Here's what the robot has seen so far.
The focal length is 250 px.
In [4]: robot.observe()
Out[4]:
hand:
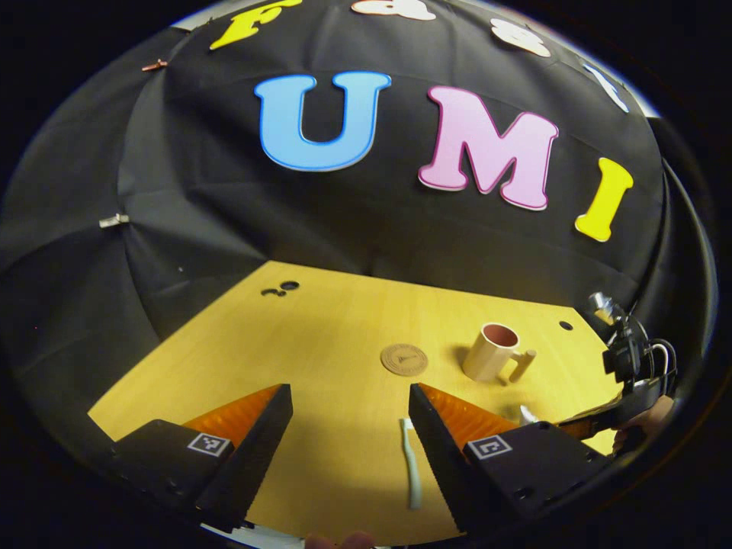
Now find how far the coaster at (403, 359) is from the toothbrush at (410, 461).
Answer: 227 millimetres
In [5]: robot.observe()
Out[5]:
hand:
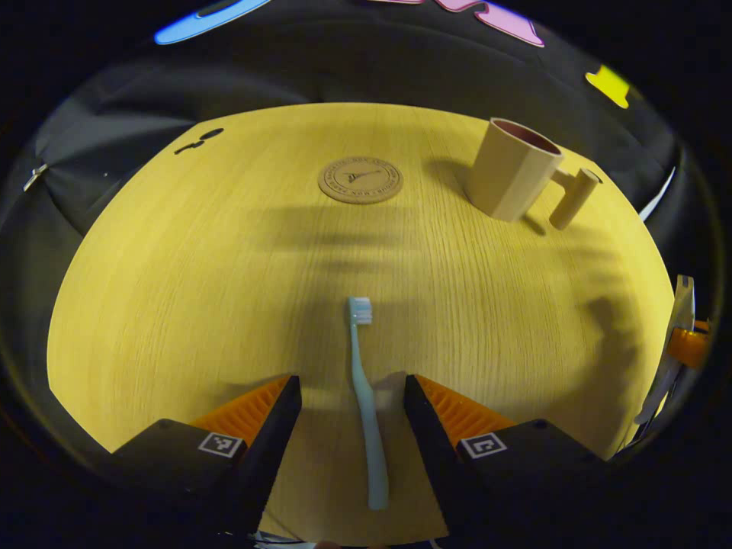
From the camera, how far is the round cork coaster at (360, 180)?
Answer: 264 millimetres
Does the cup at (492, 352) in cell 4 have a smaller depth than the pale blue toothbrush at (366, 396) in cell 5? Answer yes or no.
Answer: no
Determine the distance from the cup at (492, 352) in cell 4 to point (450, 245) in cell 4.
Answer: 358 millimetres
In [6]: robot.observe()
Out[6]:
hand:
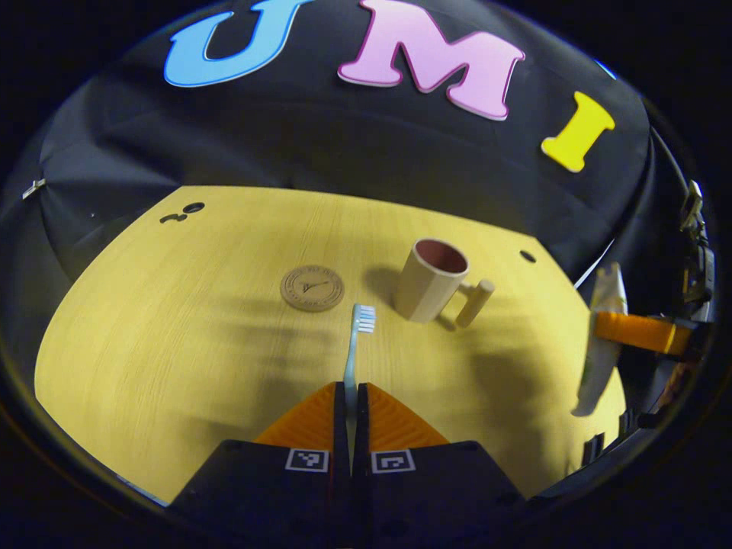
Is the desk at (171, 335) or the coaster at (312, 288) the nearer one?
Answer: the desk
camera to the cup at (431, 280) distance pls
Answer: 277 millimetres
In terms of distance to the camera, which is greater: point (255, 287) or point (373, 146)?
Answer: point (373, 146)
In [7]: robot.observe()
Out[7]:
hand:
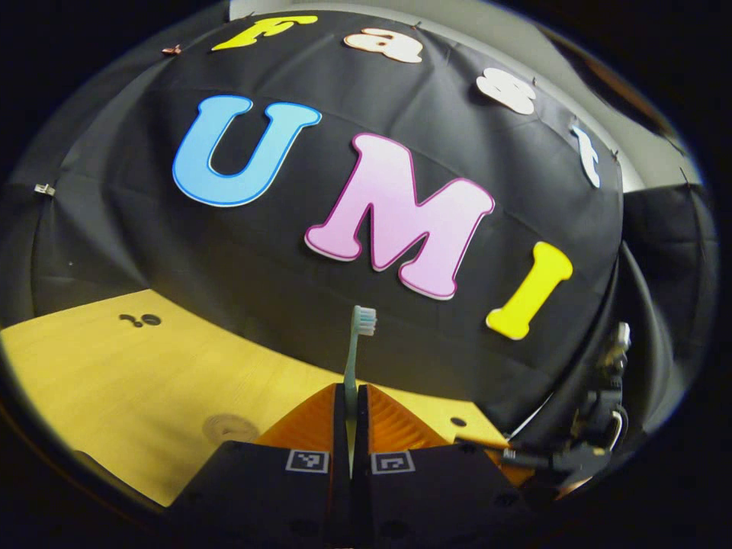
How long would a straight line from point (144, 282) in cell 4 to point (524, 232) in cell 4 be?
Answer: 1107 millimetres
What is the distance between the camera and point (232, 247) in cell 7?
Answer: 478 millimetres
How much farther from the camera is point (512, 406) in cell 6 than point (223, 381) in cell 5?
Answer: 100 millimetres
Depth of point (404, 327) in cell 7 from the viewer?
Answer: 555 millimetres
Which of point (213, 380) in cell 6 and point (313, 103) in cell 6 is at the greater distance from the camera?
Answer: point (313, 103) in cell 6
